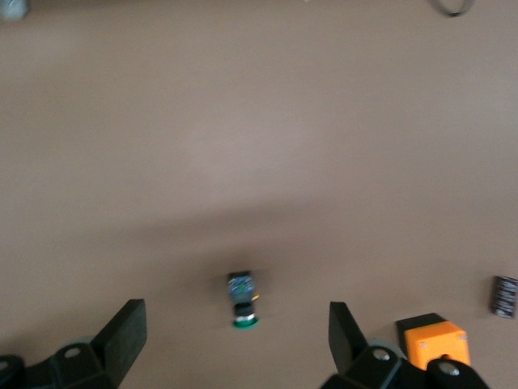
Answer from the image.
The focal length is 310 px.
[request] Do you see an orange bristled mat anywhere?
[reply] no
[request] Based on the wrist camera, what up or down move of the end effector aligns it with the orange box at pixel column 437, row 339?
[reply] 17.9 centimeters down
